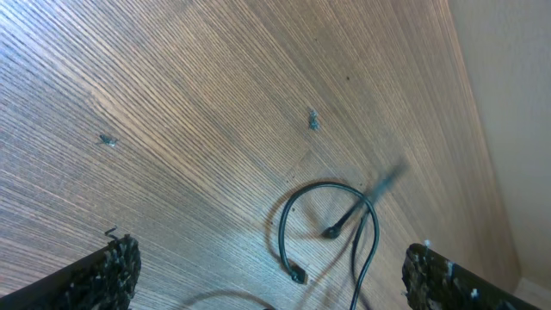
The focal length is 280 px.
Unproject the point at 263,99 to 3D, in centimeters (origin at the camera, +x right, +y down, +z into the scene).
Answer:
(-1.1, -4.9, 24.6)

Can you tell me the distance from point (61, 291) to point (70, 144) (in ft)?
0.486

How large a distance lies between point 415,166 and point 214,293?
0.313 m

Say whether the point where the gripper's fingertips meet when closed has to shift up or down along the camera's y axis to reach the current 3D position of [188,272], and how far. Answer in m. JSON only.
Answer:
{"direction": "down", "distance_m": 0.067}

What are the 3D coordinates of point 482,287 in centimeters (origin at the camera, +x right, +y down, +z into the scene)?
(4.8, 3.1, 6.4)

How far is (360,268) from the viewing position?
0.376 meters

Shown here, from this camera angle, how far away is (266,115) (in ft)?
0.821

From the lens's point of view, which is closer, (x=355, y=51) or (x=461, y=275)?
(x=461, y=275)

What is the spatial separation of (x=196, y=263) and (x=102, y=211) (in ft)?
0.294

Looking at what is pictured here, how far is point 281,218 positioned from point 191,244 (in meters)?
0.091

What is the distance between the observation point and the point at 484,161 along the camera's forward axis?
0.523 metres

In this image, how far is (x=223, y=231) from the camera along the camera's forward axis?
25.0 cm

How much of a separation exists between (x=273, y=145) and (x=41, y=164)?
0.555 feet

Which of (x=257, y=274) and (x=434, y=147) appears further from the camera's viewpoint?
(x=434, y=147)

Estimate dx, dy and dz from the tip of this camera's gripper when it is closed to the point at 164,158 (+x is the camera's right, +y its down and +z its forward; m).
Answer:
(-0.083, -0.032, 0.115)

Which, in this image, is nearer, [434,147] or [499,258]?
[434,147]

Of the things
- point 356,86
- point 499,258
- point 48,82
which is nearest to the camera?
point 48,82

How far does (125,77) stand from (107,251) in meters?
0.144

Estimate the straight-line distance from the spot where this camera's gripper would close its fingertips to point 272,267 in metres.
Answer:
0.211

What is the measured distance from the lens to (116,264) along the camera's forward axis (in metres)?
0.080

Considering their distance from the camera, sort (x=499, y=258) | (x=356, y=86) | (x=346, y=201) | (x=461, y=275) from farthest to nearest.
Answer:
(x=499, y=258) → (x=346, y=201) → (x=356, y=86) → (x=461, y=275)

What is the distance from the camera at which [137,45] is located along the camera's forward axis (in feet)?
0.610

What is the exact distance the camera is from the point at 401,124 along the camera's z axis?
0.361m

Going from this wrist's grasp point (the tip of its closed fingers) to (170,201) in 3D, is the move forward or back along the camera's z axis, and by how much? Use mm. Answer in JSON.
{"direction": "forward", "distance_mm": 123}

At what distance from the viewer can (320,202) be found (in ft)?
1.014

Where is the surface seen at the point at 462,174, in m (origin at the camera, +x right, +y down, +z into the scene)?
(0.328, 0.033, 0.486)

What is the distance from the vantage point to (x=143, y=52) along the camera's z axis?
189 millimetres
